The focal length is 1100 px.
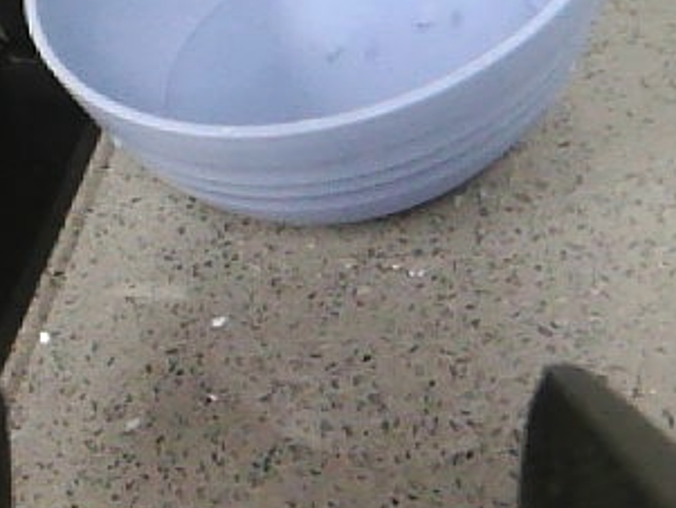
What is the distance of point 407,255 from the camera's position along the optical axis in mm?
293

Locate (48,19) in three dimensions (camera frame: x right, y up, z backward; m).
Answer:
(-0.073, 0.059, -0.270)

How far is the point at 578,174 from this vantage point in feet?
0.978

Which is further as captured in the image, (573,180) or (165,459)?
(573,180)

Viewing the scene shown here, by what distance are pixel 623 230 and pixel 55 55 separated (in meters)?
0.148

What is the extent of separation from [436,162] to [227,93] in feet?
0.318

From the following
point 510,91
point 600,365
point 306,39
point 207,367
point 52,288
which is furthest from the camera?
point 306,39

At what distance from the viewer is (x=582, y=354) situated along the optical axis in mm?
267

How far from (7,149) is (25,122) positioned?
0.012 meters

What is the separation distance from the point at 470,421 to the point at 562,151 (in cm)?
8.4

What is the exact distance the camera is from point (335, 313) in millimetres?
287

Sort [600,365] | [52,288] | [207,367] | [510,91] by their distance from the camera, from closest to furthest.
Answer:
1. [510,91]
2. [600,365]
3. [207,367]
4. [52,288]

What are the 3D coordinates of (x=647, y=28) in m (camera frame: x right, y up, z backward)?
(0.091, 0.066, -0.324)

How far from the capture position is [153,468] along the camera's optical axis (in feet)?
0.890

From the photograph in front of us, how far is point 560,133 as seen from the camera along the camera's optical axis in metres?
0.307

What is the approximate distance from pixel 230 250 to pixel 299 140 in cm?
8.6

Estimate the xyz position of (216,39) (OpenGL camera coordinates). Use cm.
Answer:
(-3.7, 6.6, -33.5)

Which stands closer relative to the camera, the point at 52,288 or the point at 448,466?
the point at 448,466

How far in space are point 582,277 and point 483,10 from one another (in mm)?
90

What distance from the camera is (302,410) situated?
272 millimetres

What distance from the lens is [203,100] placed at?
0.321 meters

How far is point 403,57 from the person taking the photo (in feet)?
1.055

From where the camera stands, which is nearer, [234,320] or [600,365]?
[600,365]
